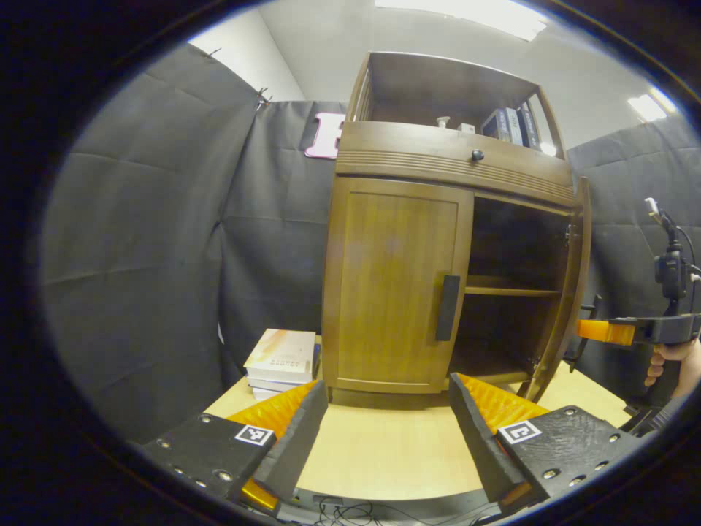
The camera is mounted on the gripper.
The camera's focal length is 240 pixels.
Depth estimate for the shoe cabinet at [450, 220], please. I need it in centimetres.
44.6 centimetres

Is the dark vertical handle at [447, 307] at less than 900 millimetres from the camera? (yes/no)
Yes

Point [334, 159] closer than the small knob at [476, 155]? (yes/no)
No

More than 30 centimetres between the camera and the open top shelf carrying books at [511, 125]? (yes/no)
Yes

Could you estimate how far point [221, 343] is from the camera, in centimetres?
93.6 centimetres

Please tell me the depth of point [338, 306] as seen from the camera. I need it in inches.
19.6 inches

